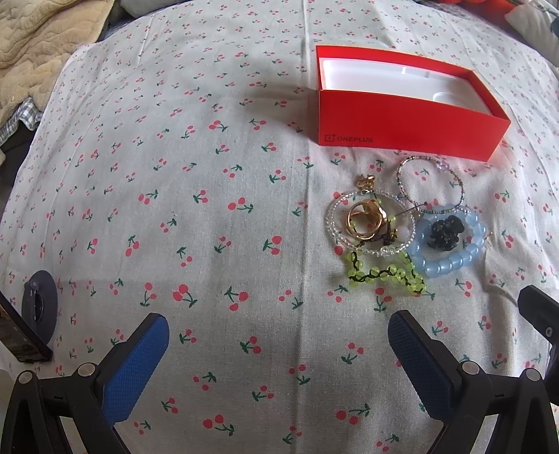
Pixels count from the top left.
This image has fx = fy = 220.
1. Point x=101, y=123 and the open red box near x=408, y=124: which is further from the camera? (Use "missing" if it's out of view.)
point x=101, y=123
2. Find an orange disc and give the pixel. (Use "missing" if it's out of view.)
missing
